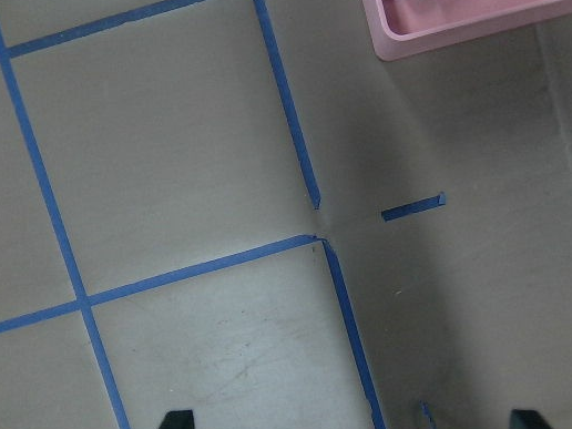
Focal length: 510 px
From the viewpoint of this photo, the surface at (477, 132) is 47.2 cm away.
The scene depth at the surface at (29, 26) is 49.0 cm.
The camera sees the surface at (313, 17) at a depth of 47.5 cm.
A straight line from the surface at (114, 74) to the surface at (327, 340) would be 31.8 cm long.
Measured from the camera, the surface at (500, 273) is 47.7 cm away.
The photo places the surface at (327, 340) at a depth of 48.9 cm.
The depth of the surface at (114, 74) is 48.8 cm.
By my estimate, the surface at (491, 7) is 46.4 cm from the camera.
